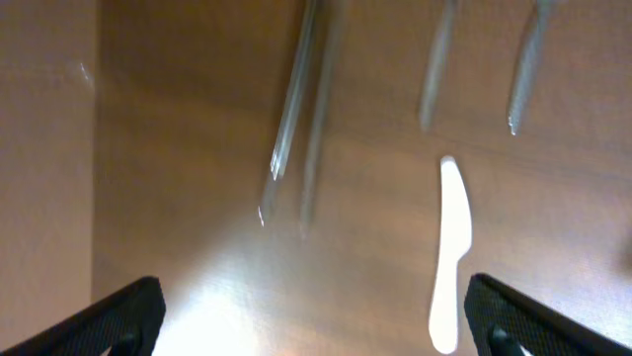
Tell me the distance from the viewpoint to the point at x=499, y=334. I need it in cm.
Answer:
Approximately 8.1 centimetres
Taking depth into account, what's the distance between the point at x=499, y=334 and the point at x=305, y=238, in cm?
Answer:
Approximately 24.2 centimetres
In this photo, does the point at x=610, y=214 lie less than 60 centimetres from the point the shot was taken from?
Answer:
Yes
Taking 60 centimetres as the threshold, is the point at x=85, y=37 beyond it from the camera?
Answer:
No
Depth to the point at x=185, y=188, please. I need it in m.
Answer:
Approximately 0.335 metres
